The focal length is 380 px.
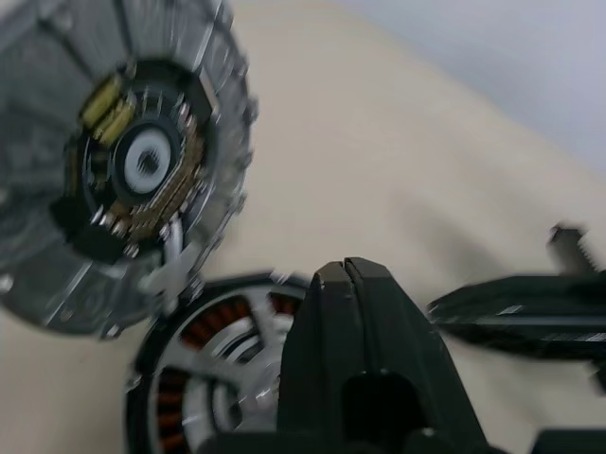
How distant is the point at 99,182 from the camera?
0.278ft

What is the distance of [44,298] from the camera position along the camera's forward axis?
0.075 meters

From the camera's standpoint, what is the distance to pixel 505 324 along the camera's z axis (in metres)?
0.134

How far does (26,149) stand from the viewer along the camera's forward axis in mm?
65

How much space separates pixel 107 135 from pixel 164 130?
0.73 inches

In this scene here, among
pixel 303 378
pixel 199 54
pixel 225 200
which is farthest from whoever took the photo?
pixel 225 200

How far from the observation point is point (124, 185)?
3.65 inches

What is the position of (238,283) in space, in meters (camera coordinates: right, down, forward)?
(-0.023, 0.019, 0.132)

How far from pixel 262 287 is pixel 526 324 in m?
0.096

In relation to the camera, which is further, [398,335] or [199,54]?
[199,54]

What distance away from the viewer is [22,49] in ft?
0.193

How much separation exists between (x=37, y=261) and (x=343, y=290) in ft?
0.200

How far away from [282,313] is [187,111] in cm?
7.3

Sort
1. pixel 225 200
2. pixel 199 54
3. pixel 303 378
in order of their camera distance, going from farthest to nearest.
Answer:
1. pixel 225 200
2. pixel 199 54
3. pixel 303 378

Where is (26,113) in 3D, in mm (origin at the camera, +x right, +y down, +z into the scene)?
(-47, -20, 63)

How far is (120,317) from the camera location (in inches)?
3.86

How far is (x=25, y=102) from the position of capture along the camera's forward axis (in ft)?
0.203

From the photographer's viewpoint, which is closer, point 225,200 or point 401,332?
point 401,332

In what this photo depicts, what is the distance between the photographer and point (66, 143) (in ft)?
0.237

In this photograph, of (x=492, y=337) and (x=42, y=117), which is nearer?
(x=42, y=117)

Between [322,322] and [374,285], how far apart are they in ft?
0.051

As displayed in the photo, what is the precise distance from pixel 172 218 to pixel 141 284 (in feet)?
0.071

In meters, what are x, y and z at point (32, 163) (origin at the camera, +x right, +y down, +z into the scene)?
(-0.049, -0.012, 0.067)
